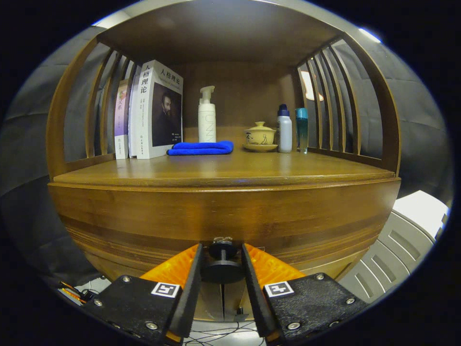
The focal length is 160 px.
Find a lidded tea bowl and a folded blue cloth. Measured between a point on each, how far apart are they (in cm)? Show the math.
Lidded tea bowl: pixel (260, 135), depth ≈ 34.8 cm
Folded blue cloth: pixel (200, 148), depth ≈ 33.5 cm
Difference in the image plane ≈ 14.2 cm
Depth difference = 34.8 − 33.5 = 1.3 cm
Distance = √(difference in the image plane² + depth difference²) = √(14.2² + 1.3²) = 14.3 cm
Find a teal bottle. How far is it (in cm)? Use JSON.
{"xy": [301, 127], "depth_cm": 37.1}
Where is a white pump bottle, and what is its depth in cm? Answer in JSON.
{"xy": [207, 115], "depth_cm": 35.7}
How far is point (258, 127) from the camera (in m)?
0.358
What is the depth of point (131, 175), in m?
0.147
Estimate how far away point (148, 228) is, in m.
0.134
